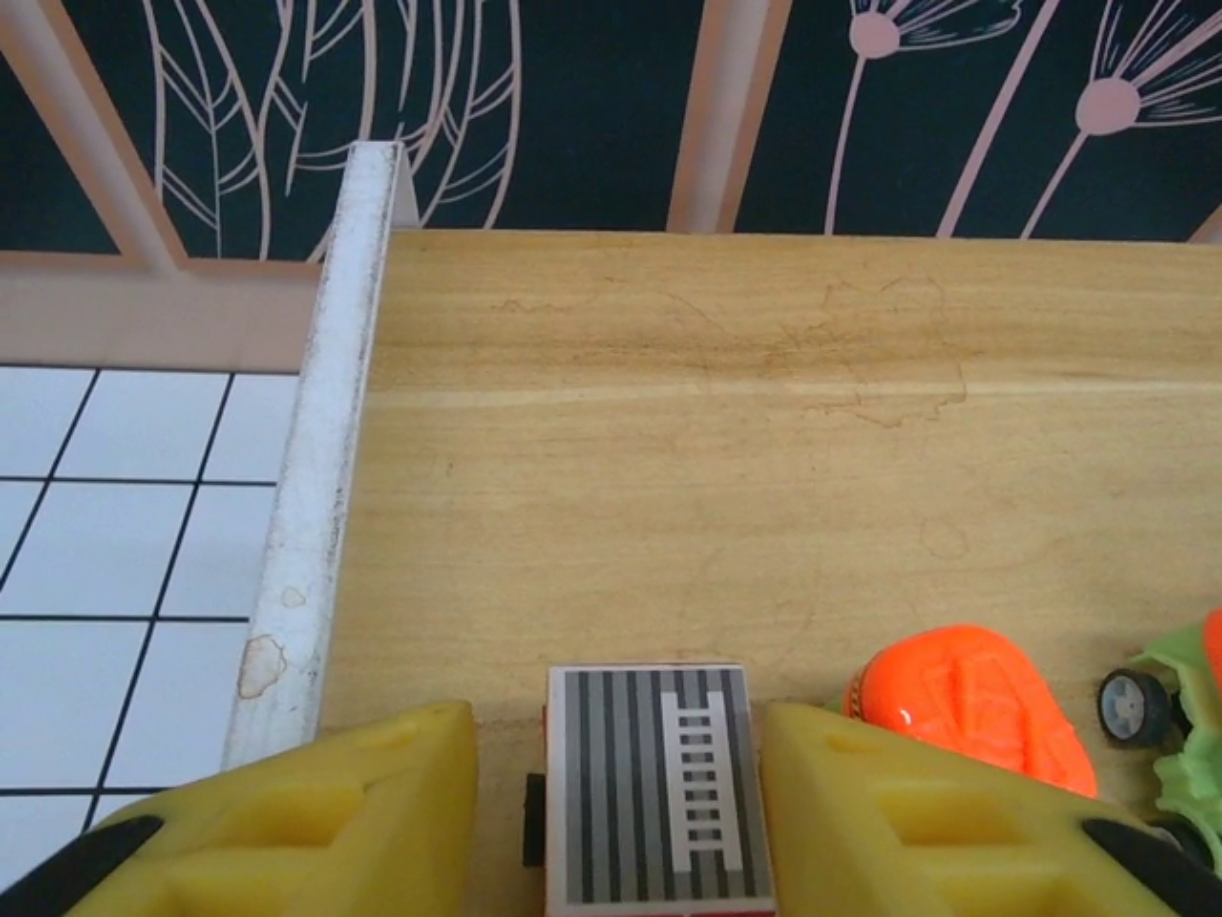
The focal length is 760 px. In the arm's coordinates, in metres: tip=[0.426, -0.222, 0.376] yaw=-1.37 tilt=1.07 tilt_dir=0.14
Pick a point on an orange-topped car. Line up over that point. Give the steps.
Orange-topped car: at (965, 705)
Where the gripper would land: (615, 744)
Error right in the image ≈ 0.046 m
Error up in the image ≈ 0.004 m
Image right, in the arm's axes = (cos(yaw), sin(yaw)) = (cos(-1.37), sin(-1.37)) = (0.199, -0.980)
Image up, in the arm's axes = (-sin(yaw), cos(yaw)) = (0.980, 0.199)
Move = error right × image right + error up × image up = 0.046 × (0.199, -0.980) + 0.004 × (0.980, 0.199) = (0.013, -0.044) m
Target = tip + move = (0.426, -0.222) + (0.013, -0.044) = (0.439, -0.266) m
Distance to move = √(0.013² + (-0.044)²) = 0.046 m
Already lined up (within 0.02 m)? 0.046 ≥ 0.02, so no
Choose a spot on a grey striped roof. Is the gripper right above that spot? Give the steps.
Grey striped roof: at (659, 788)
Where the gripper would land: (615, 744)
Error right in the image ≈ 0.006 m
Error up in the image ≈ -0.005 m
Image right, in the arm's axes = (cos(yaw), sin(yaw)) = (cos(-1.37), sin(-1.37)) = (0.199, -0.980)
Image up, in the arm's axes = (-sin(yaw), cos(yaw)) = (0.980, 0.199)
Move = error right × image right + error up × image up = 0.006 × (0.199, -0.980) + (-0.005) × (0.980, 0.199) = (-0.004, -0.007) m
Target = tip + move = (0.426, -0.222) + (-0.004, -0.007) = (0.422, -0.229) m
Distance to move = √((-0.004)² + (-0.007)²) = 0.008 m
Lined up (within 0.02 m)? 0.008 < 0.02, so yes
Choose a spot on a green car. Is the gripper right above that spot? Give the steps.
Green car: at (1175, 747)
Where the gripper would land: (615, 744)
Error right in the image ≈ 0.096 m
Error up in the image ≈ 0.006 m
Image right, in the arm's axes = (cos(yaw), sin(yaw)) = (cos(-1.37), sin(-1.37)) = (0.199, -0.980)
Image up, in the arm's axes = (-sin(yaw), cos(yaw)) = (0.980, 0.199)
Move = error right × image right + error up × image up = 0.096 × (0.199, -0.980) + 0.006 × (0.980, 0.199) = (0.025, -0.093) m
Target = tip + move = (0.426, -0.222) + (0.025, -0.093) = (0.451, -0.315) m
Distance to move = √(0.025² + (-0.093)²) = 0.096 m
Lined up (within 0.02 m)? 0.096 ≥ 0.02, so no
